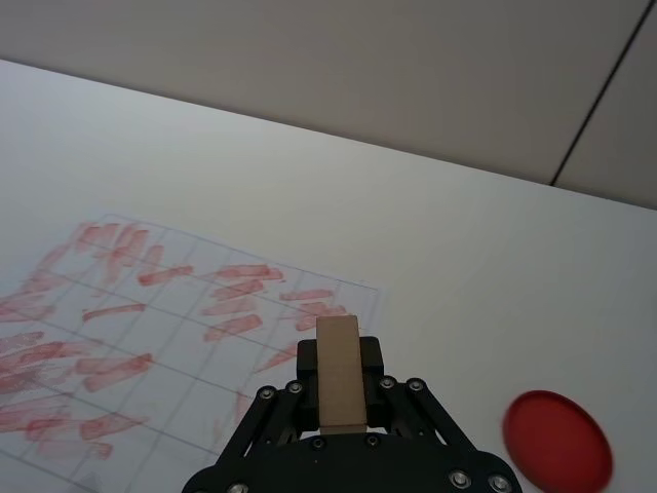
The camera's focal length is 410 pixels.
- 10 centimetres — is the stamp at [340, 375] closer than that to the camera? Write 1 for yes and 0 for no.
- 0
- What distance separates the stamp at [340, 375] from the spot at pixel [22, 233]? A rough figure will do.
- roughly 36 centimetres
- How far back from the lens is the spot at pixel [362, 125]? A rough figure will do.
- 47 centimetres, roughly.
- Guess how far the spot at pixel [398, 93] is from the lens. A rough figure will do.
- About 43 centimetres from the camera.
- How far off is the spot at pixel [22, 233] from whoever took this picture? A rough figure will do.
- Roughly 36 centimetres from the viewpoint.
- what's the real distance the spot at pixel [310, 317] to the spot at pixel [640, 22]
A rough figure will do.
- It comes to 36 centimetres.
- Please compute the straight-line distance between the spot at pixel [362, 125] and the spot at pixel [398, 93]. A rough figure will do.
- About 6 centimetres apart.
